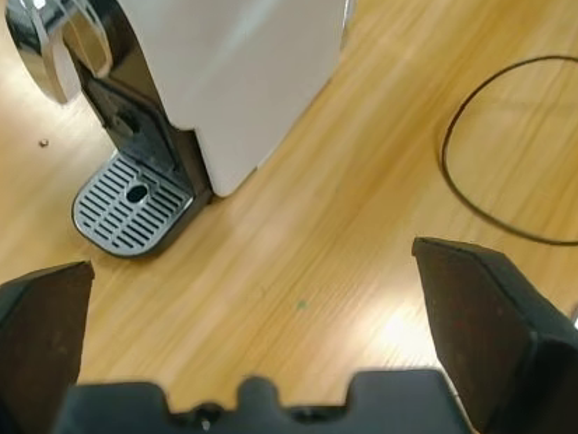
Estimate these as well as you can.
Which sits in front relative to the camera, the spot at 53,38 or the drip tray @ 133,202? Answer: The spot at 53,38
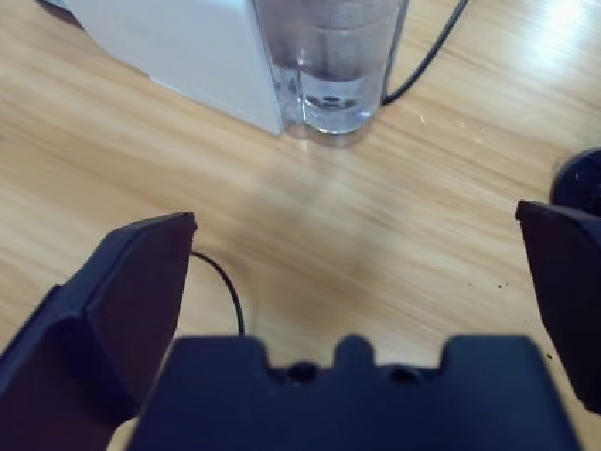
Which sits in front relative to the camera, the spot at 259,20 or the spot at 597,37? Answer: The spot at 259,20
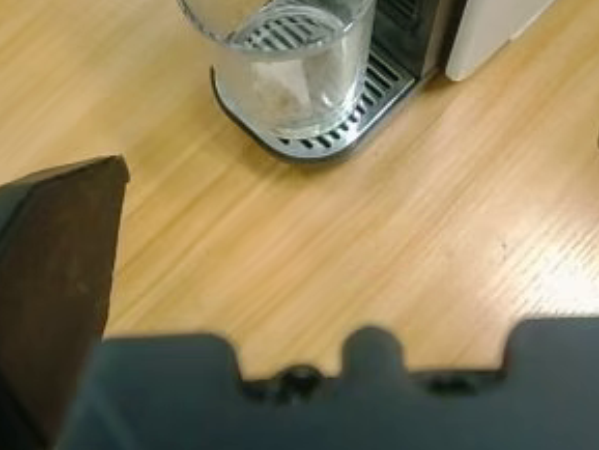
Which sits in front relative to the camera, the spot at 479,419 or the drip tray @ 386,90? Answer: The spot at 479,419
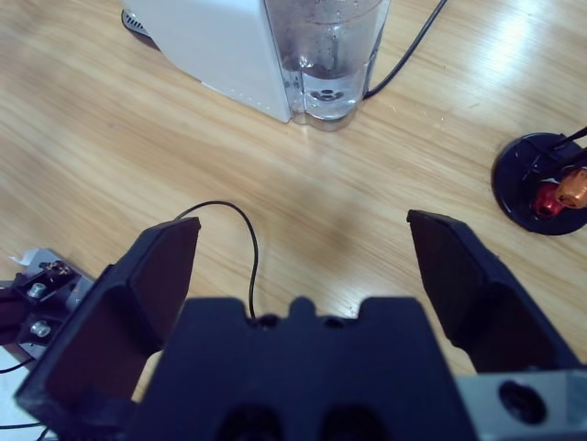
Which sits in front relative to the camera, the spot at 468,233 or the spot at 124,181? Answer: The spot at 468,233
